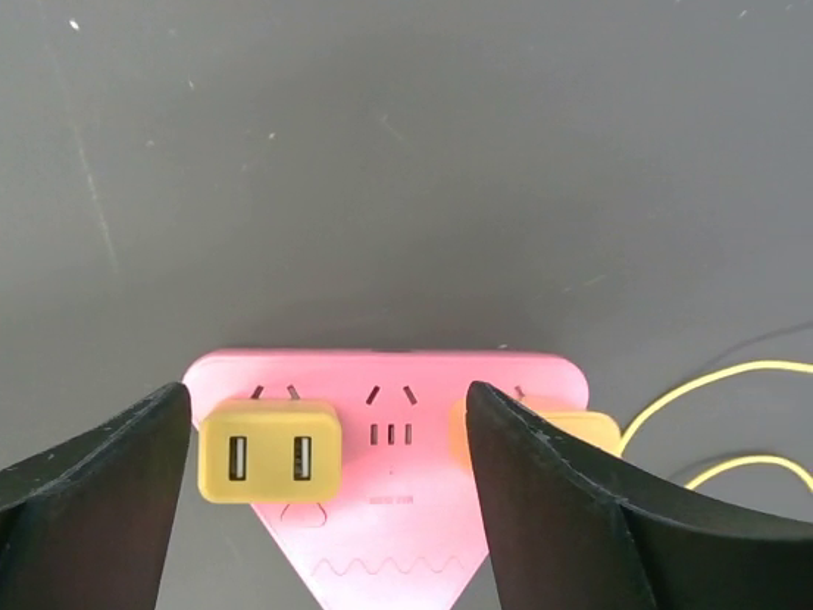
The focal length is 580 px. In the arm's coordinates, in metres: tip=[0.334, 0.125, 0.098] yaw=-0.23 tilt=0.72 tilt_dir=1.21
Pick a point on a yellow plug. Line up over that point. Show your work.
Yellow plug: pixel (265, 449)
Where the gripper would land: (310, 346)
Offset right in the picture ≈ -0.017 m
Offset up in the picture ≈ -0.020 m
Picture right, in the arm's axes = (cos(yaw), sin(yaw)) = (cos(-0.23), sin(-0.23)) = (0.974, -0.228)
Picture up, in the arm's axes = (-sin(yaw), cos(yaw)) = (0.228, 0.974)
Move = offset right × picture right + offset up × picture up = -0.017 × (0.974, -0.228) + (-0.020) × (0.228, 0.974) = (-0.021, -0.016) m
Goal = tip + move = (0.334, 0.125) + (-0.021, -0.016) = (0.313, 0.109) m
Length of the move = √((-0.021)² + (-0.016)²) = 0.026 m
Lined up already (within 0.02 m)? 0.026 ≥ 0.02, so no
